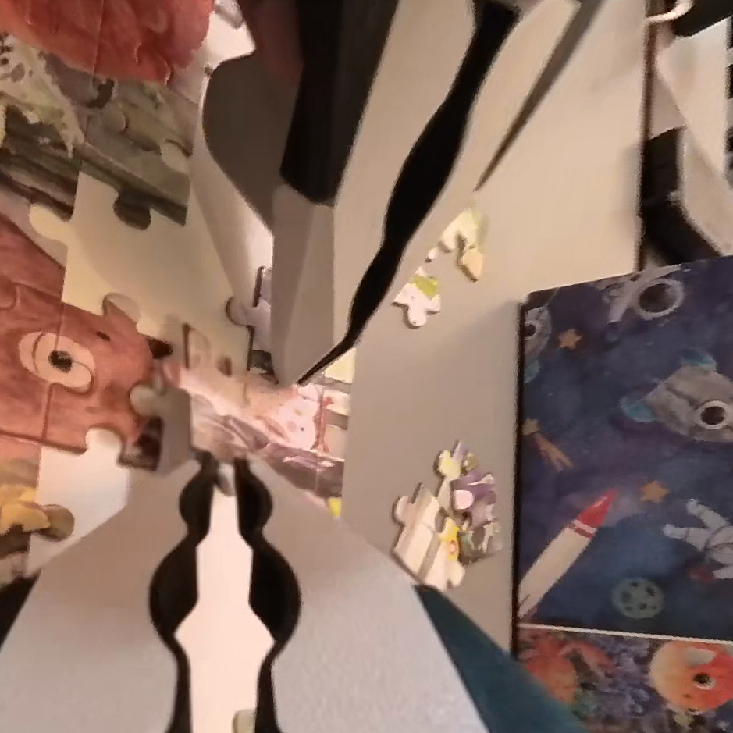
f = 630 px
Q1. How far does the camera sit from the surface at 279,76?
A: 35 millimeters
B: 73 millimeters
C: 150 millimeters
D: 17 millimeters
A1. C

Q2. Quick one: depth of the surface at 147,578?
A: 85 millimeters
B: 234 millimeters
C: 141 millimeters
D: 390 millimeters
A2. A

Q3. What's the difference between how far the surface at 560,165 is and how far the surface at 368,131 is from the camera?
A: 253 millimeters
B: 459 millimeters
A3. A

Q4. Out of the surface at 676,103 and the surface at 509,412, which is closer in?
A: the surface at 509,412
B: the surface at 676,103
A4. A

Q5. Range to the surface at 629,71?
A: 115 millimeters
B: 187 millimeters
C: 305 millimeters
D: 497 millimeters
A5. D

